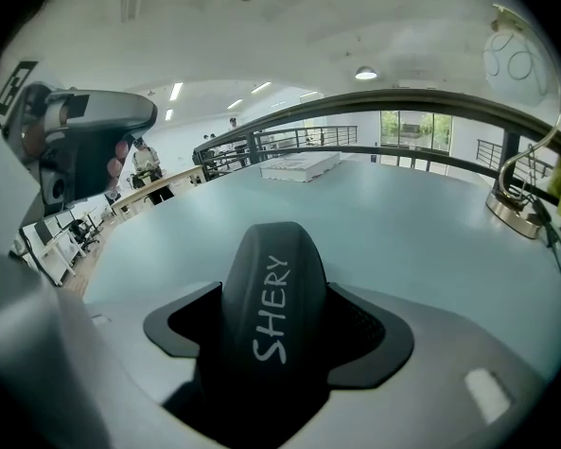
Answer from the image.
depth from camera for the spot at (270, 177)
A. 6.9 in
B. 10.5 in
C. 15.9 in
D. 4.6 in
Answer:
C. 15.9 in
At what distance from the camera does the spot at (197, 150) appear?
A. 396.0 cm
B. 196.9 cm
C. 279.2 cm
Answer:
B. 196.9 cm
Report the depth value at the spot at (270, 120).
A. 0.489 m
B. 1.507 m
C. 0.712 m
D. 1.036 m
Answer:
C. 0.712 m
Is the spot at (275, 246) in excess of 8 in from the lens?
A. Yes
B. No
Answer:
B. No
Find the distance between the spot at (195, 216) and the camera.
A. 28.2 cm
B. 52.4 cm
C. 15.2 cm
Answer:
A. 28.2 cm
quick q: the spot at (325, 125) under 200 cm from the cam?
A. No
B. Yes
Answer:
A. No
